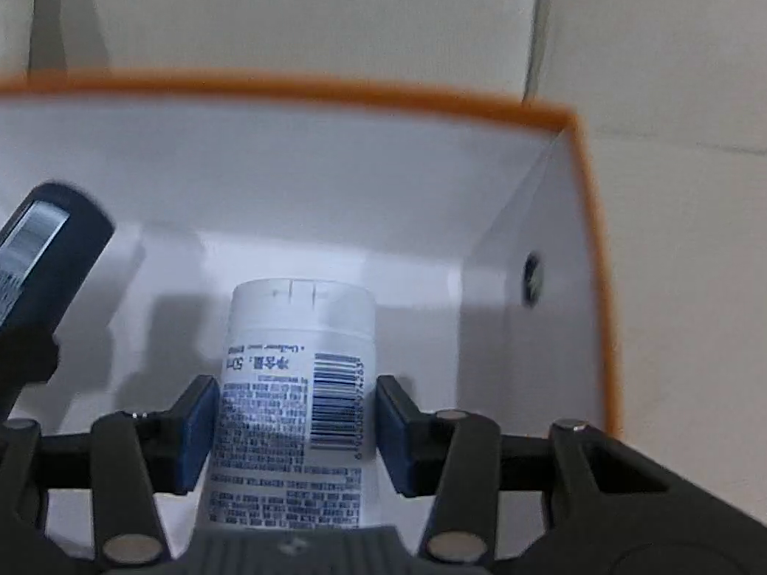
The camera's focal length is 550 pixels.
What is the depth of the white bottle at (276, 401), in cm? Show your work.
True span ≈ 3.5 cm
Edge pixels: (220, 398), (371, 408)
Apparent span = √((371 - 220)² + (408 - 398)²) = 151 px
Depth = focal length · true span / apparent span = 550 · 3.5 / 151 = 12.7 cm
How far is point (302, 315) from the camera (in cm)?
12.9
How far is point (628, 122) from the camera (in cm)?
34.9
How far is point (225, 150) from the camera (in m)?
0.22
